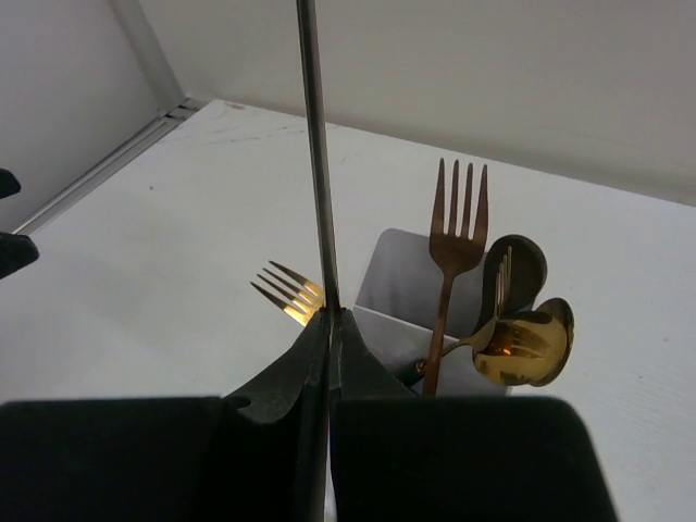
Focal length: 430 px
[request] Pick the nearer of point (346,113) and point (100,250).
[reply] Point (100,250).
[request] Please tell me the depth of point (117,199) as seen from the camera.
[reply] 54.8 cm.
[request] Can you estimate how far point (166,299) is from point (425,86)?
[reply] 36.0 cm.
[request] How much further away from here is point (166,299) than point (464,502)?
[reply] 39.6 cm.
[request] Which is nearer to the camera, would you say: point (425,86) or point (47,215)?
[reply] Point (425,86).
